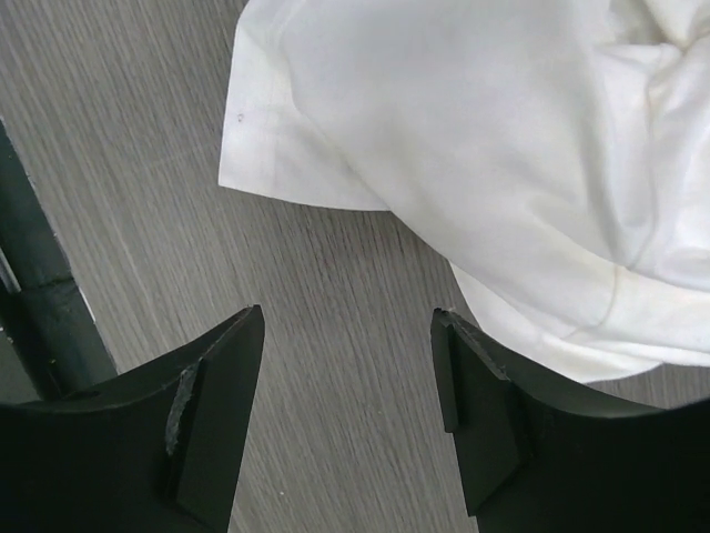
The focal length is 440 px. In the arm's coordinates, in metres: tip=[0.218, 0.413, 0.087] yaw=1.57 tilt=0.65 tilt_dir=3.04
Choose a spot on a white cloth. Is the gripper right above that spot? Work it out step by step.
White cloth: at (534, 133)
Where the gripper would land: (340, 272)
Offset right in the picture ~ 0.071 m
Offset up in the picture ~ 0.064 m
Picture right, in the arm's axes = (cos(yaw), sin(yaw)) = (cos(1.57), sin(1.57)) = (0.001, 1.000)
Picture up, in the arm's axes = (-sin(yaw), cos(yaw)) = (-1.000, 0.001)
Move = offset right * picture right + offset up * picture up = 0.071 * (0.001, 1.000) + 0.064 * (-1.000, 0.001) = (-0.064, 0.071) m
Target = tip + move = (0.218, 0.413) + (-0.064, 0.071) = (0.154, 0.484) m
Length of the move = sqrt((-0.064)**2 + 0.071**2) = 0.096 m
Lined up (within 0.02 m)? 0.096 >= 0.02, so no
